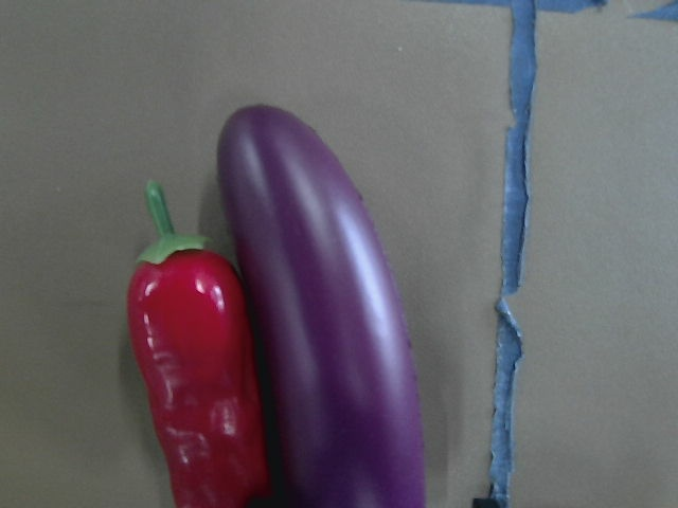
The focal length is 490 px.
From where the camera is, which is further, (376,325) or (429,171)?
(429,171)

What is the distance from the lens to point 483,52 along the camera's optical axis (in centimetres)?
17.1

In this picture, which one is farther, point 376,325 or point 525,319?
point 525,319

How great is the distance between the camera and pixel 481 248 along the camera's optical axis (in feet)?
0.558

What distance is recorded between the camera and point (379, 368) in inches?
5.22

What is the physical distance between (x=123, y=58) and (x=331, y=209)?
0.305 feet

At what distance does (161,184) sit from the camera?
6.49 inches

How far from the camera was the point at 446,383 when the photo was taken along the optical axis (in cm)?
16.9

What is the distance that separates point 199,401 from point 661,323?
0.158m

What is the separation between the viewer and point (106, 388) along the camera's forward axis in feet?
0.537

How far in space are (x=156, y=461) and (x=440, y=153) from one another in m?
0.141

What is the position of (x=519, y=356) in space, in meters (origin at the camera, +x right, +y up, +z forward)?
(0.062, -0.034, 0.170)

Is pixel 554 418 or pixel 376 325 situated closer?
pixel 376 325

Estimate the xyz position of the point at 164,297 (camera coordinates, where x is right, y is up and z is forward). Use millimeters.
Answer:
(-48, -11, 136)

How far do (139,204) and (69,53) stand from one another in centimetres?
5.6

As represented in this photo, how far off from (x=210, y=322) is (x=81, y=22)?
0.368ft

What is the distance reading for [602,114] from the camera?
0.567 ft

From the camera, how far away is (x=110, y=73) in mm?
164

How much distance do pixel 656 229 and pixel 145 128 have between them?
0.591 feet

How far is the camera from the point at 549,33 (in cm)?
17.2

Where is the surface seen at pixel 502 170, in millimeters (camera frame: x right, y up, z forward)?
(57, 30, 171)
